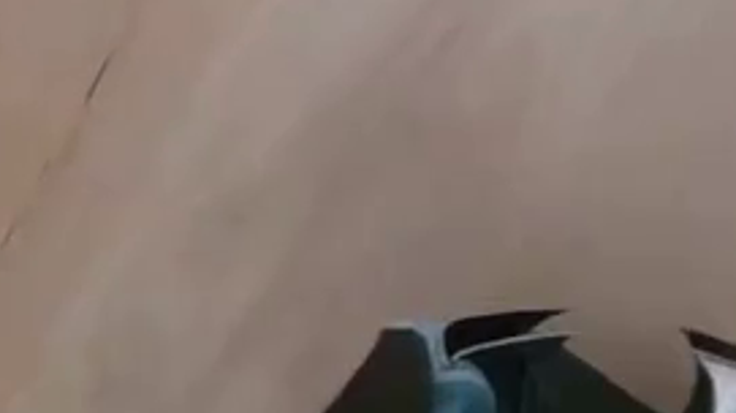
- Report the depth value at point (655, 281).
1: 118 millimeters
2: 76 millimeters
3: 183 millimeters
4: 49 millimeters
- 1
- How far away from the viewer does point (672, 351) sit?
1: 118 millimeters
2: 56 millimeters
- 1
- Need depth of point (566, 20) from the camera.
1: 117 millimeters
2: 216 millimeters
3: 400 millimeters
4: 742 millimeters
- 1
- How far apart are point (259, 207) and point (647, 232) in real space, point to point?
1: 53 millimeters
2: 7 millimeters
3: 27 millimeters
4: 14 millimeters
- 1
- Point (647, 232) — depth?
1: 57 millimeters
2: 118 millimeters
- 2
- Compute the depth of point (96, 362) in camera coordinates.
1: 242 millimeters
2: 122 millimeters
- 2
- Determine the distance from point (566, 20) to point (655, 281).
1: 13 millimeters
2: 37 millimeters
3: 22 millimeters
4: 63 millimeters
- 2
- What's the z-distance of point (590, 44) from the camera?
1: 117 millimeters
2: 59 millimeters
- 1
